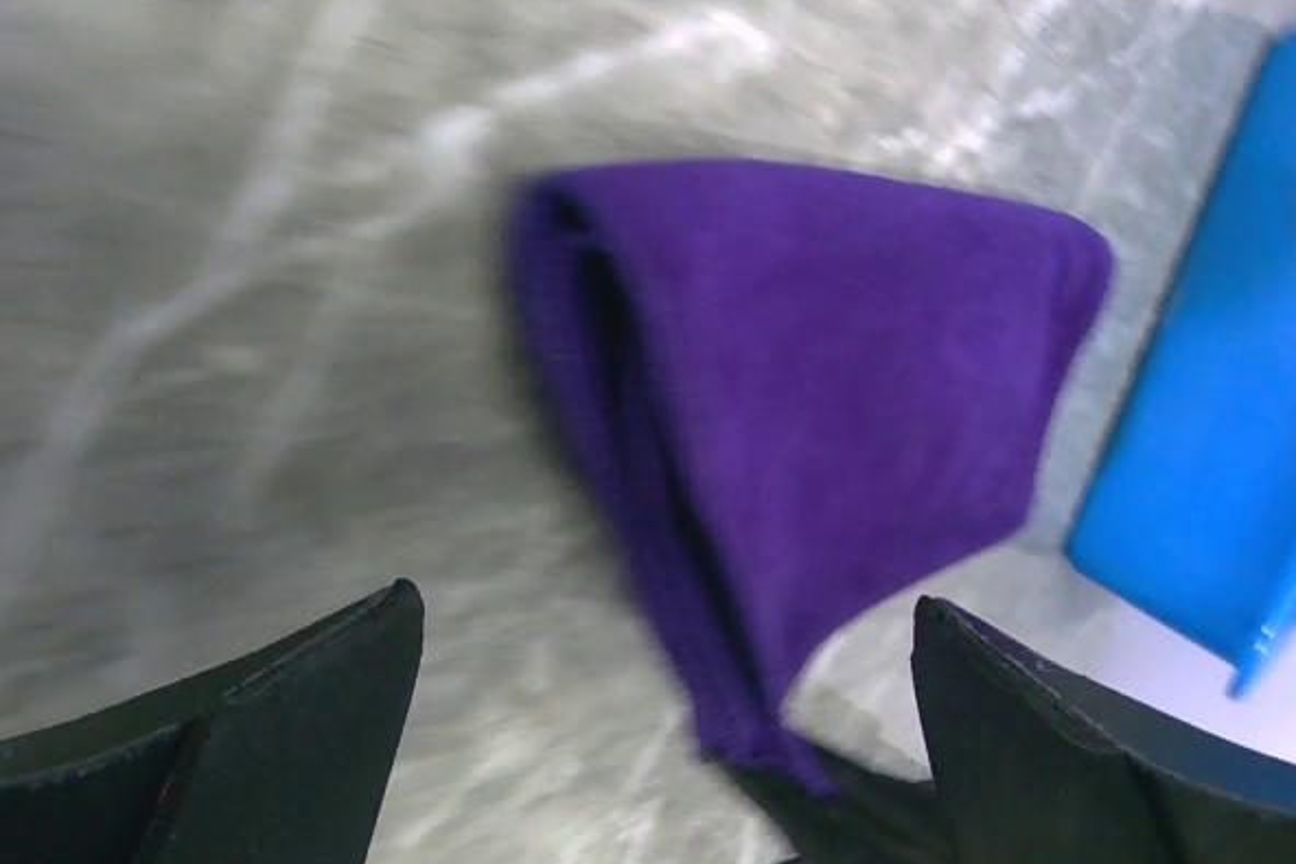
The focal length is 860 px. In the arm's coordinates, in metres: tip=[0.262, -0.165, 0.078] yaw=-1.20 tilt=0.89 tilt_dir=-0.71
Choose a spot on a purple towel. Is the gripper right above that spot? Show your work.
Purple towel: at (808, 397)
Going straight down, the gripper lands at: (445, 483)
Gap right in the image ≈ 0.113 m
Gap up in the image ≈ -0.007 m (measured in the arm's xy plane; from this camera angle, the point appears above the landing spot)
Image right, in the arm's axes = (cos(yaw), sin(yaw)) = (cos(-1.20), sin(-1.20)) = (0.362, -0.932)
Image up, in the arm's axes = (-sin(yaw), cos(yaw)) = (0.932, 0.362)
Move = gap right × image right + gap up × image up = 0.113 × (0.362, -0.932) + (-0.007) × (0.932, 0.362) = (0.034, -0.108) m
New position = tip + move = (0.262, -0.165) + (0.034, -0.108) = (0.296, -0.273) m
Length of the move = √(0.034² + (-0.108)²) = 0.113 m
Lined up (within 0.02 m)? 0.113 ≥ 0.02, so no
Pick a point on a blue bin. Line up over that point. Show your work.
Blue bin: at (1281, 416)
Going straight down, the gripper lands at: (445, 483)
Gap right in the image ≈ 0.437 m
Gap up in the image ≈ -0.087 m (measured in the arm's xy plane; from this camera angle, the point appears above the landing spot)
Image right, in the arm's axes = (cos(yaw), sin(yaw)) = (cos(-1.20), sin(-1.20)) = (0.362, -0.932)
Image up, in the arm's axes = (-sin(yaw), cos(yaw)) = (0.932, 0.362)
Move = gap right × image right + gap up × image up = 0.437 × (0.362, -0.932) + (-0.087) × (0.932, 0.362) = (0.077, -0.439) m
New position = tip + move = (0.262, -0.165) + (0.077, -0.439) = (0.339, -0.604) m
Length of the move = √(0.077² + (-0.439)²) = 0.446 m
Lined up before moving (within 0.02 m)? 0.446 ≥ 0.02, so no
